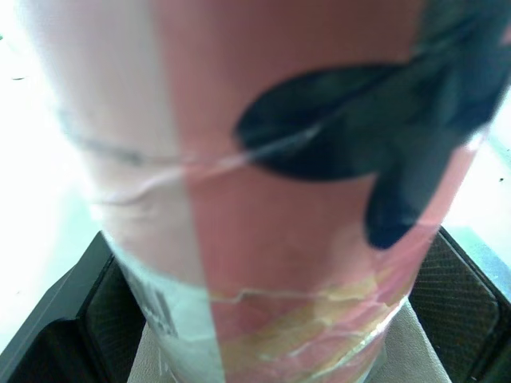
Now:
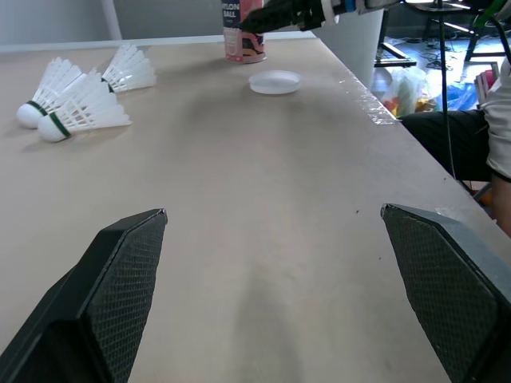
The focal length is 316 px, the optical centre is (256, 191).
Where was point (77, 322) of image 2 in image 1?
on the gripper
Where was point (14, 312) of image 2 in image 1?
out of view
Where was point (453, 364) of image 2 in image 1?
on the gripper
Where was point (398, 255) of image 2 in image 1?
on the gripper
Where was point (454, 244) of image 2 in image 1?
on the gripper
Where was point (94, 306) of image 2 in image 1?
on the gripper
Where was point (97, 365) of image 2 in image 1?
on the gripper
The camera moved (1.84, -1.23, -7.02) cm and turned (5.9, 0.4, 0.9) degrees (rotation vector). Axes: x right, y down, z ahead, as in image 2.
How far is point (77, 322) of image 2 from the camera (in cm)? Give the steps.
Match in image 1: it moves with the camera, so can't triangulate
Depth ~ 5.5 cm
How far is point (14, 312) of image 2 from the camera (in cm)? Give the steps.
Match in image 1: out of view, so can't triangulate
Depth ~ 15.3 cm
